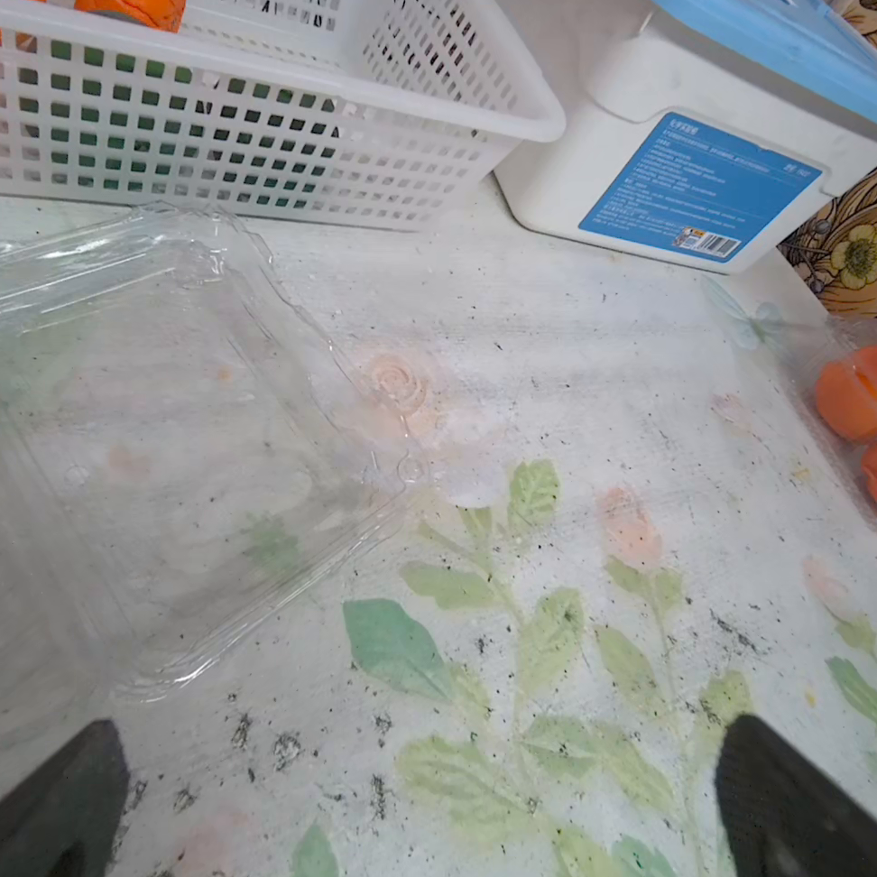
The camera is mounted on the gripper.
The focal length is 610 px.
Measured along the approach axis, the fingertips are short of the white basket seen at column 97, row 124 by 217 millimetres.
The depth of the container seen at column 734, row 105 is 398 millimetres.
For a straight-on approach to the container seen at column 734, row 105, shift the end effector 200 millimetres right and 77 millimetres up.
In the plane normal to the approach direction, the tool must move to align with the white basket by 140 millimetres left and 74 millimetres up.
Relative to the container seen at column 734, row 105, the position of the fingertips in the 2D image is lower.
